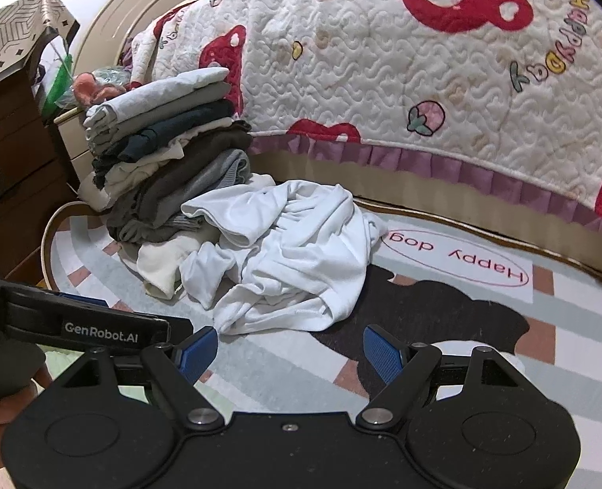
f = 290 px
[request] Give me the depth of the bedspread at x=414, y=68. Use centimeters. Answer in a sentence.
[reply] The depth of the bedspread at x=414, y=68 is 41.3 centimeters.
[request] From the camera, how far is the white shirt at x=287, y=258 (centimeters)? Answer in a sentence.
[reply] The white shirt at x=287, y=258 is at a depth of 41.7 centimeters.
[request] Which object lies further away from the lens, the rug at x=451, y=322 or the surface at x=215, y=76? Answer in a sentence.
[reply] Of the rug at x=451, y=322 and the surface at x=215, y=76, the more distant from the viewpoint is the surface at x=215, y=76.
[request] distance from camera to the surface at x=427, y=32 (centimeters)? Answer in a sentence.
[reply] Along the camera's viewing axis, the surface at x=427, y=32 is 36.1 centimeters out.
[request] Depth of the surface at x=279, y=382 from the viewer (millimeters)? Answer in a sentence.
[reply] The estimated depth of the surface at x=279, y=382 from the camera is 325 millimeters.
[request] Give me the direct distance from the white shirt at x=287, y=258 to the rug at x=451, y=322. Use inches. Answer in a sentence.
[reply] The distance of the white shirt at x=287, y=258 from the rug at x=451, y=322 is about 9.8 inches.
